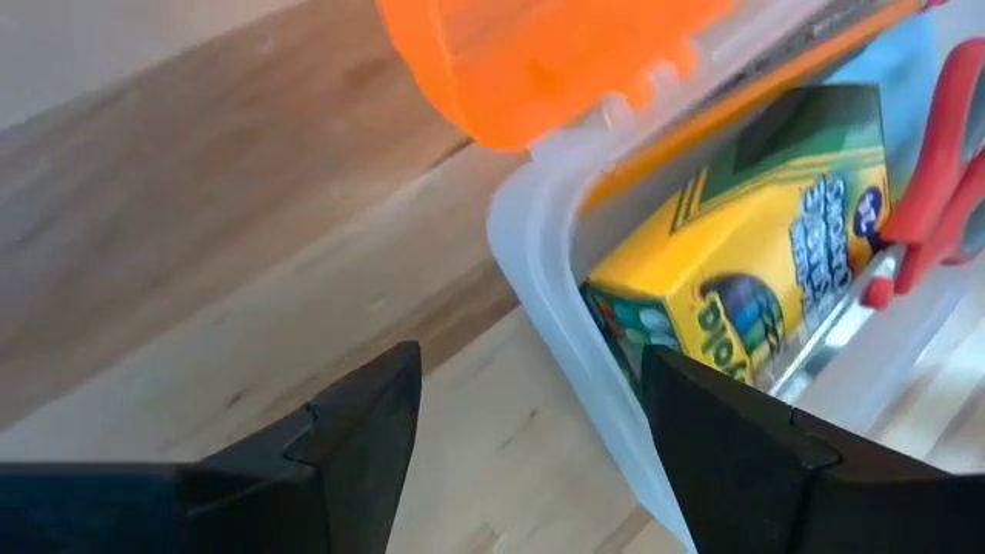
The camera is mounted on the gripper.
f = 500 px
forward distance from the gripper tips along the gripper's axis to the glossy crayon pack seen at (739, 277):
3.1 cm
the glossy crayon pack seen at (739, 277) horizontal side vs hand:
Right
